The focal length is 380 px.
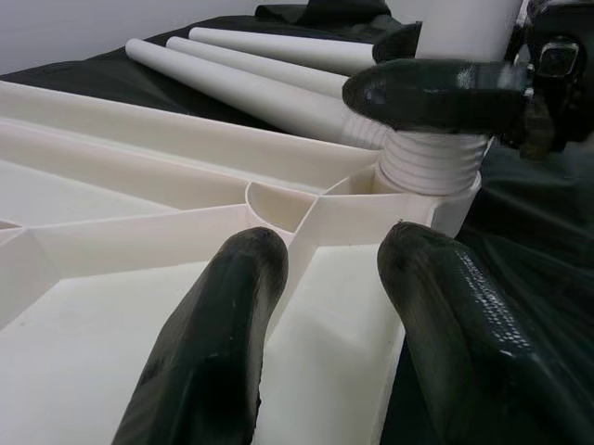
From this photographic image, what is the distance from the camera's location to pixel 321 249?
175 mm

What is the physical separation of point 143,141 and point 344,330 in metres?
0.189

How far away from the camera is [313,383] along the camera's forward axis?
12.1cm

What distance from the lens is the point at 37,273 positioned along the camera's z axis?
0.517 feet

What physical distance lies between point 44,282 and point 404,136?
0.177 meters

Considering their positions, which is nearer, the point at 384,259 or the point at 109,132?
the point at 384,259

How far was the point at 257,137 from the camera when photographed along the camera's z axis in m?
0.217

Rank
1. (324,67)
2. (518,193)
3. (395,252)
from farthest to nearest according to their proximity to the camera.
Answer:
(324,67), (518,193), (395,252)

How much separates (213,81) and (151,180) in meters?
0.148

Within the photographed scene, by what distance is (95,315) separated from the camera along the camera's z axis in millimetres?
149

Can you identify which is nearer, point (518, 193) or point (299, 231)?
point (299, 231)

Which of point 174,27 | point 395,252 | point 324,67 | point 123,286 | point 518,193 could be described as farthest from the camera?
point 174,27

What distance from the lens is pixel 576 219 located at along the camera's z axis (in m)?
0.207

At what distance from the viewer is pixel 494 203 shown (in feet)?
0.709

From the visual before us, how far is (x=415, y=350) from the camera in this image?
7.8 centimetres

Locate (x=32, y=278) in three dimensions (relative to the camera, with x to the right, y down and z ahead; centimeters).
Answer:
(-11.1, 2.3, 15.5)

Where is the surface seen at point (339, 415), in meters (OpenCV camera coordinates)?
(0.012, 0.058, 0.111)

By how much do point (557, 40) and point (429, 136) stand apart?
0.059 meters

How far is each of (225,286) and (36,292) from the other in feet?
0.441

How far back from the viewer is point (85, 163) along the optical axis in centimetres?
23.4

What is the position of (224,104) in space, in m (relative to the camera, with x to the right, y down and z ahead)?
(-0.066, -0.105, 0.332)

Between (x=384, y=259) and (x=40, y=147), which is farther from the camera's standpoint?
(x=40, y=147)

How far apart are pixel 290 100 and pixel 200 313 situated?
23.4cm
